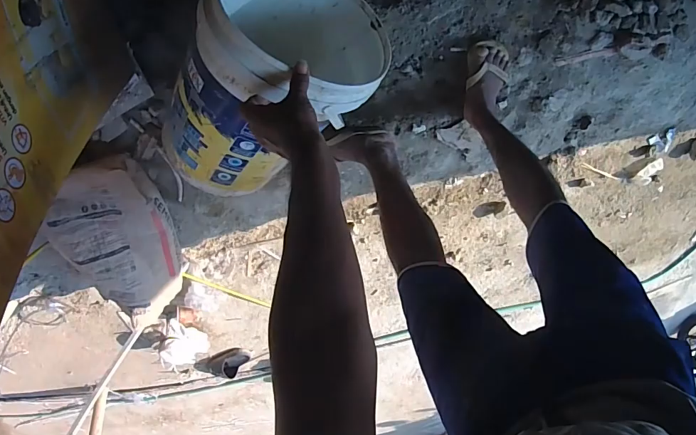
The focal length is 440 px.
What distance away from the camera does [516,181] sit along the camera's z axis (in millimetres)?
853

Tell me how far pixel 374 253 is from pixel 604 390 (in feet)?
3.983

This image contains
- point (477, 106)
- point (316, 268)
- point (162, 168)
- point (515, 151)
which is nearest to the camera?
point (316, 268)

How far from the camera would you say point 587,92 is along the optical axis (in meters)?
1.017

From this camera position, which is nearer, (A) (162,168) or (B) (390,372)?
(A) (162,168)

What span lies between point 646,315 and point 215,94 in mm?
717

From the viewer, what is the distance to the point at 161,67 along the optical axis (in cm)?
86.5

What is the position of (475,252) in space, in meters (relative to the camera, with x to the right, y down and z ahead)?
(0.495, 0.136, 1.649)

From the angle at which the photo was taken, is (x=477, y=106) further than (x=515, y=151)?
Yes

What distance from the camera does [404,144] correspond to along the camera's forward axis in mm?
1129

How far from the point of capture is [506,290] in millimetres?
1855

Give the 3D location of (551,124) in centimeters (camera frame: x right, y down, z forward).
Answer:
(56.0, -27.0, 111.4)

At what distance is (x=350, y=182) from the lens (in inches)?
49.10

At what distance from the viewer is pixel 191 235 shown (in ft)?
4.205

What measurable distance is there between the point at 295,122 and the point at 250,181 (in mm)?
338

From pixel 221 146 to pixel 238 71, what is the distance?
6.64 inches

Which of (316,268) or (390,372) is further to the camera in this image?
(390,372)

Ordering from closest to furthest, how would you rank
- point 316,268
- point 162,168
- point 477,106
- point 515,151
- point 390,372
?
1. point 316,268
2. point 515,151
3. point 477,106
4. point 162,168
5. point 390,372

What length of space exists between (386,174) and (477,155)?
1.258ft

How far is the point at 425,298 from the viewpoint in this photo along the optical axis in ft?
2.355

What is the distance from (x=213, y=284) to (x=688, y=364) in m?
1.493

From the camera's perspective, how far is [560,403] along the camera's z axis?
47.8cm

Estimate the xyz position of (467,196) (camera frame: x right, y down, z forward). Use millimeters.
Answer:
(403, -74, 1446)
